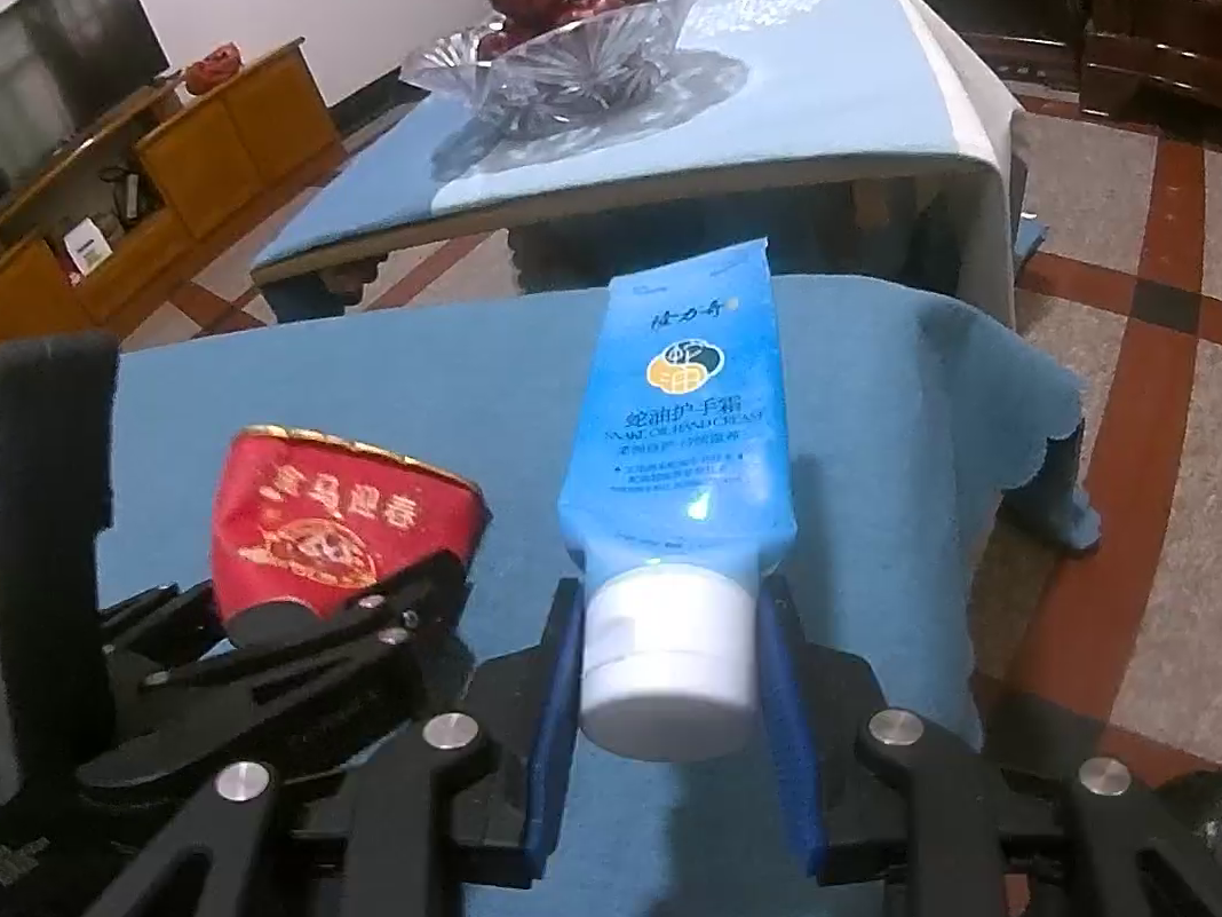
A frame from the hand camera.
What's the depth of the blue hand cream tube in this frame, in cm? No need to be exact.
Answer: Measured from the camera, the blue hand cream tube is 12 centimeters away.
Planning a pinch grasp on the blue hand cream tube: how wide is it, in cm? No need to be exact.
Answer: In reality, the blue hand cream tube is 4 centimeters wide.
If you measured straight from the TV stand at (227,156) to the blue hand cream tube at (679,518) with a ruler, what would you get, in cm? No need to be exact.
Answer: The direct distance between the TV stand at (227,156) and the blue hand cream tube at (679,518) works out to 291 centimeters.
